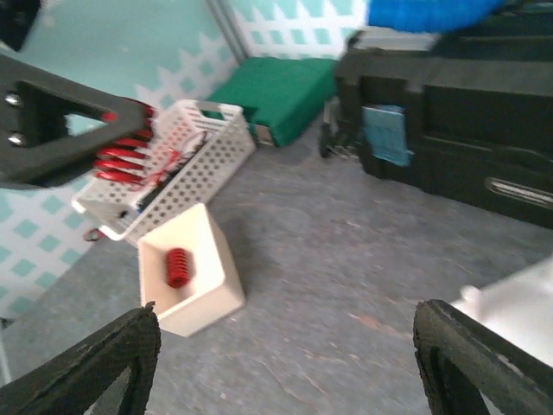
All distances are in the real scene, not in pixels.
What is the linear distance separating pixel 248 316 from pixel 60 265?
0.474 m

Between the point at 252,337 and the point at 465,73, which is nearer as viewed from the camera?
the point at 465,73

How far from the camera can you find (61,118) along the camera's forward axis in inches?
8.52

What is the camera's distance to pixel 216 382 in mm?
377

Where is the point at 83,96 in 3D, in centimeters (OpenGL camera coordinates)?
(-10.8, 6.2, -18.9)

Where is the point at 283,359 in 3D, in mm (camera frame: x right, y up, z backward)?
(11, -167, -364)

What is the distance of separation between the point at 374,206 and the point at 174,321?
0.287 m

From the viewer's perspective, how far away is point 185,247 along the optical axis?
0.510m

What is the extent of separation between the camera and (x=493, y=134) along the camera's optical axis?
0.910 ft

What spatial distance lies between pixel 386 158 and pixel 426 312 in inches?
12.78

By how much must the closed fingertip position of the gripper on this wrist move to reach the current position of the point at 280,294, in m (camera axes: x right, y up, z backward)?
(0.007, -0.076, -0.320)

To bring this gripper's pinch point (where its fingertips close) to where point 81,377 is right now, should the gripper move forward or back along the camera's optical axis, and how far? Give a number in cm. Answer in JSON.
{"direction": "back", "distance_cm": 3.3}

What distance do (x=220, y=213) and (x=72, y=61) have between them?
14.65 inches

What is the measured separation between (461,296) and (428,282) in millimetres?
34

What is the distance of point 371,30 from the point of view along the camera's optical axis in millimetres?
350

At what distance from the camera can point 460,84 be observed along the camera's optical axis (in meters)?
0.266

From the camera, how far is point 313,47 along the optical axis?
64.0cm

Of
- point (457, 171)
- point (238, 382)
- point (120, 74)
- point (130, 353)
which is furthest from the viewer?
point (120, 74)

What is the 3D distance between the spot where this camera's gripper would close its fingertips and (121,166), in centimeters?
15.5

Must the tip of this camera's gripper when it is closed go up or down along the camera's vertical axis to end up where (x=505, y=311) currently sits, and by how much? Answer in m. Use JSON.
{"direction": "down", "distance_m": 0.061}

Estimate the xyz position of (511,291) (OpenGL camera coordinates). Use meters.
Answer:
(0.216, -0.078, -0.303)

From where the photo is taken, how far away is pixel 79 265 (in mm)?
622

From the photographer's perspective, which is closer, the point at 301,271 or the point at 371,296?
the point at 371,296

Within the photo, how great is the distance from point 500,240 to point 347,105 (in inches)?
8.49

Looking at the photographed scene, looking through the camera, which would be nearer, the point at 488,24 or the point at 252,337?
the point at 488,24

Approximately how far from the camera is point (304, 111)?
588mm

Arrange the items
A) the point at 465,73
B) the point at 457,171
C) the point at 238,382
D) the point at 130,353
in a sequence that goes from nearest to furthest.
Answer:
the point at 130,353
the point at 465,73
the point at 457,171
the point at 238,382
